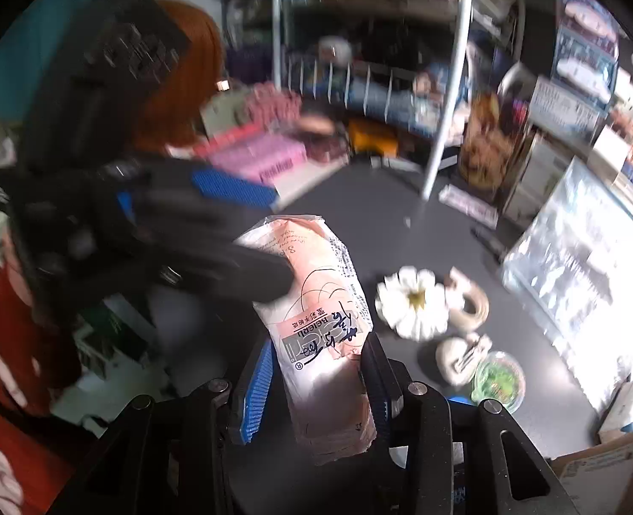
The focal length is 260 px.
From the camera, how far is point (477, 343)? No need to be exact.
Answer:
15 cm
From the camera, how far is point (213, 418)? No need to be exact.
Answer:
6 cm
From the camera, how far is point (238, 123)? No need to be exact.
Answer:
38 cm
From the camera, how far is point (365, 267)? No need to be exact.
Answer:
22 cm
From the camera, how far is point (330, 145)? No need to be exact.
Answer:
34 cm
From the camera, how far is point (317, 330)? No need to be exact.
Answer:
10 cm
